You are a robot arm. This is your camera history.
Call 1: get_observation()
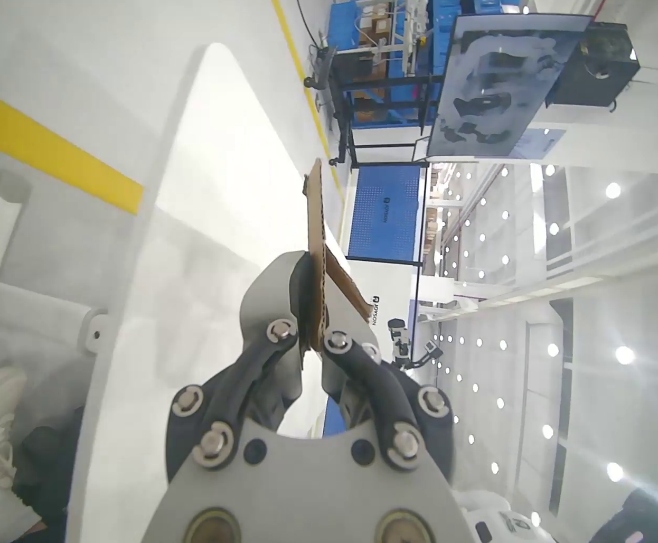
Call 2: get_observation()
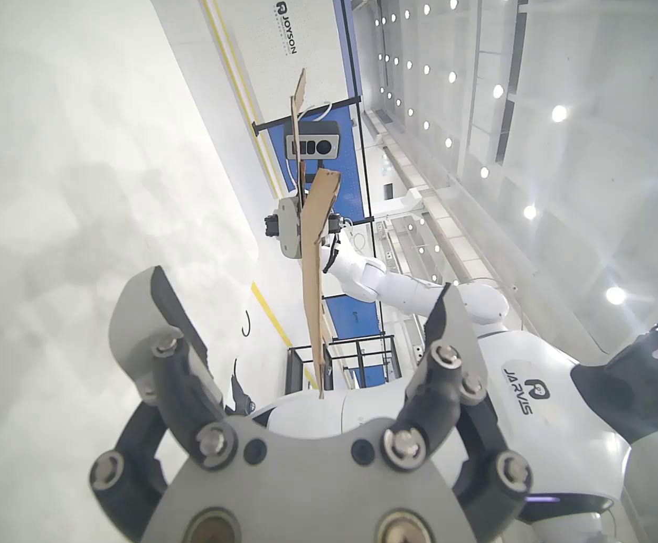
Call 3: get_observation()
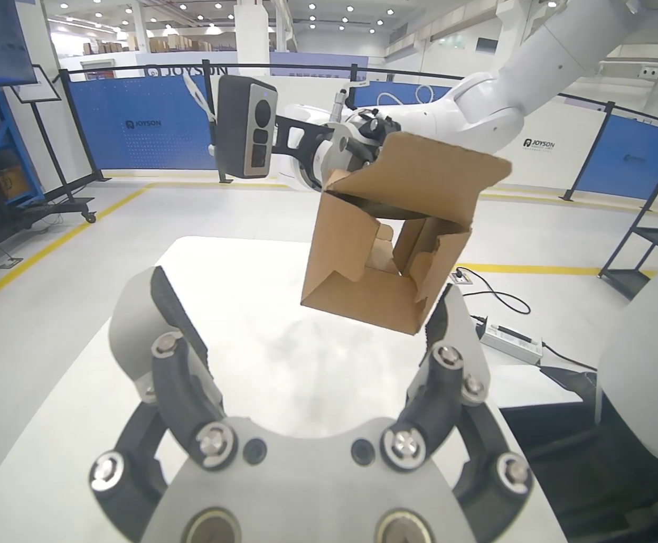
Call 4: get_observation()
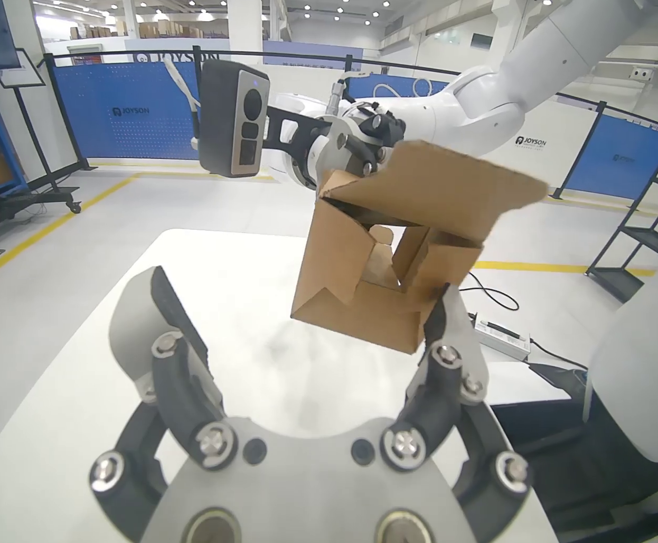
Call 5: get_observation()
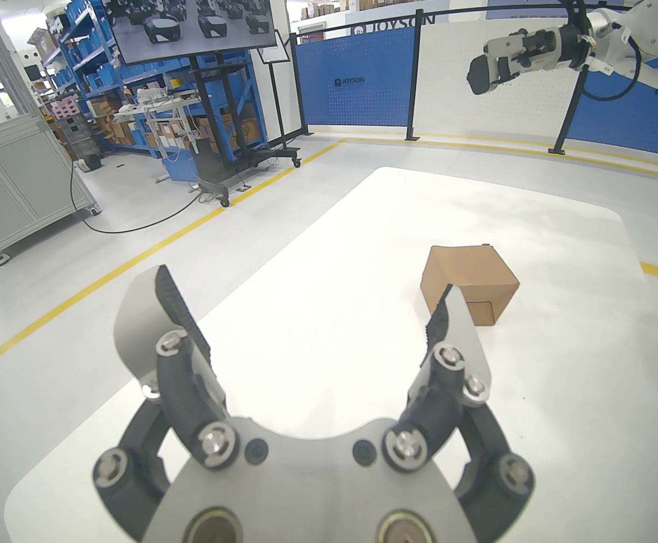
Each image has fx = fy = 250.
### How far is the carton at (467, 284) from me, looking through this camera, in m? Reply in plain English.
Roughly 0.30 m.

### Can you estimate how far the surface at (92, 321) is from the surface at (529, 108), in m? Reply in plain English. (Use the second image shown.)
Estimated: 4.52 m.

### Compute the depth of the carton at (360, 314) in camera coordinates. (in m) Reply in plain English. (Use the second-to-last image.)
0.15 m.

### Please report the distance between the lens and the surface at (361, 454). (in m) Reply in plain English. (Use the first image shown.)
Roughly 0.06 m from the viewpoint.

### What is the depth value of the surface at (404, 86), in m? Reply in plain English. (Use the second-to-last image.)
Around 2.52 m.

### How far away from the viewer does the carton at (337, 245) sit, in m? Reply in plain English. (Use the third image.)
About 0.14 m.

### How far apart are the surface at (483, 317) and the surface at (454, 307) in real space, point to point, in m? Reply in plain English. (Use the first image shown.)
Estimated: 0.68 m.

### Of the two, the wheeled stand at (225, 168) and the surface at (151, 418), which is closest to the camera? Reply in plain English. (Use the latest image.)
Looks like the surface at (151, 418).

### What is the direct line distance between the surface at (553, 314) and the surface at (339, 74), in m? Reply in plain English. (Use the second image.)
They're about 4.15 m apart.

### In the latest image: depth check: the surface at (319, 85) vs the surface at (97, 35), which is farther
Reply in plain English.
Farther: the surface at (319, 85)

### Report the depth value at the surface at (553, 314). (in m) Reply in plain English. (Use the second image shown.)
About 3.60 m from the camera.

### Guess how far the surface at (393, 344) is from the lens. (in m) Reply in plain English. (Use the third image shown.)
I'd estimate 0.42 m.

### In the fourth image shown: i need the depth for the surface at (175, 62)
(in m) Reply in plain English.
Maybe 2.19 m.

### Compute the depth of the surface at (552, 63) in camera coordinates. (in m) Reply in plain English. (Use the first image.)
I'd estimate 1.55 m.

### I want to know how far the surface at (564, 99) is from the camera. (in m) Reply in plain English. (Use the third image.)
Close to 2.71 m.

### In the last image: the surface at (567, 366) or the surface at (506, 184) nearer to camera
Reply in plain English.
The surface at (567, 366) is closer to the camera.

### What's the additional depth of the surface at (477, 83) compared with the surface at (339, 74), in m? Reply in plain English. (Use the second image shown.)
Estimated 1.39 m.

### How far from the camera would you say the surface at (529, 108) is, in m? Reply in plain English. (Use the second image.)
Its depth is about 3.12 m.

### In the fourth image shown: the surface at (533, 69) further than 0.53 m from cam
No

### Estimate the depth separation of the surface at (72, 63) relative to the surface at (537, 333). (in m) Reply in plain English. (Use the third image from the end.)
1.06 m, approximately.

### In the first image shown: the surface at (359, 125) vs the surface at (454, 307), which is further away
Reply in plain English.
It's the surface at (454, 307).

